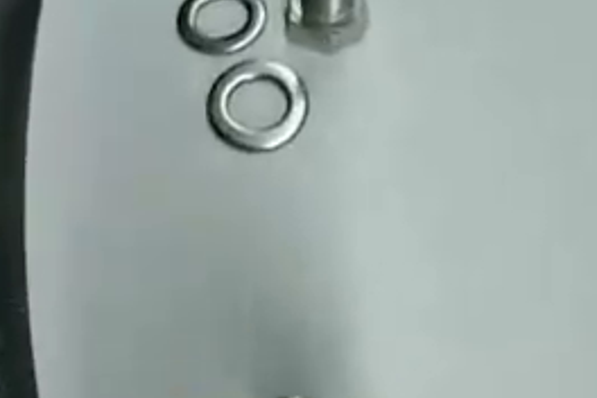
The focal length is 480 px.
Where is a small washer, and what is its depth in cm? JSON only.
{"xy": [274, 73], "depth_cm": 17.3}
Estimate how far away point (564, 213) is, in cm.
15.9
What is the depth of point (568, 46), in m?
0.178
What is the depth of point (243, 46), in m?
0.178
